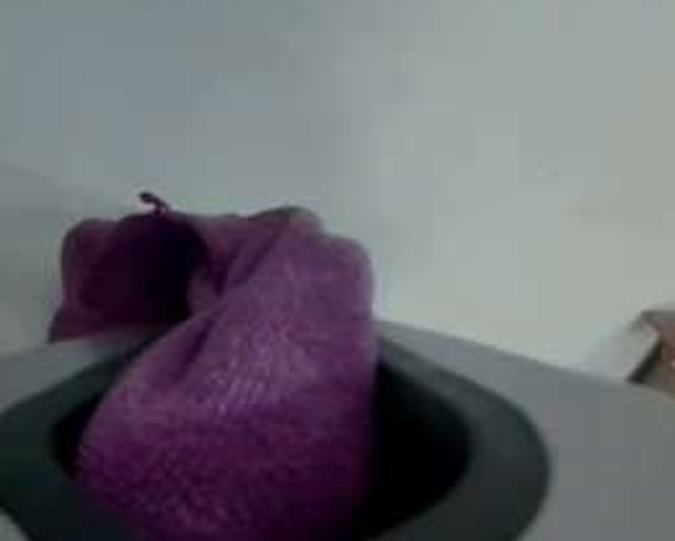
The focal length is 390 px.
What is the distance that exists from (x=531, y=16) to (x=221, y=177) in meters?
0.299

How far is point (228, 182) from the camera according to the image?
30.6 cm

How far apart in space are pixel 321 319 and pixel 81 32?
10.41 inches

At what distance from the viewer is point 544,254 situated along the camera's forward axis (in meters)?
0.487

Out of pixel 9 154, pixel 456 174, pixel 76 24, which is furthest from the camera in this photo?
pixel 456 174

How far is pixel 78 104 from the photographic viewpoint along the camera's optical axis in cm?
23.0

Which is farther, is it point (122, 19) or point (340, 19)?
point (340, 19)

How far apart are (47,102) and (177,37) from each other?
115 mm

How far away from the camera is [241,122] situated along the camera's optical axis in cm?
27.4

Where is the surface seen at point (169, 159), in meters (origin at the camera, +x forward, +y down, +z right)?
(0.279, -0.081, -0.131)

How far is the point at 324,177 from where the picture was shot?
326 millimetres

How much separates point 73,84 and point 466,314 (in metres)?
0.493

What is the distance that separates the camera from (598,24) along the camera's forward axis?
296 mm

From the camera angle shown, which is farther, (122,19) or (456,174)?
(456,174)

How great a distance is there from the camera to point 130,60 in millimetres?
220

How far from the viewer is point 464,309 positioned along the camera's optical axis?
1.656ft

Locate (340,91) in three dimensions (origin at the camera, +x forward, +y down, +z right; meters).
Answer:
(0.278, -0.133, 0.005)
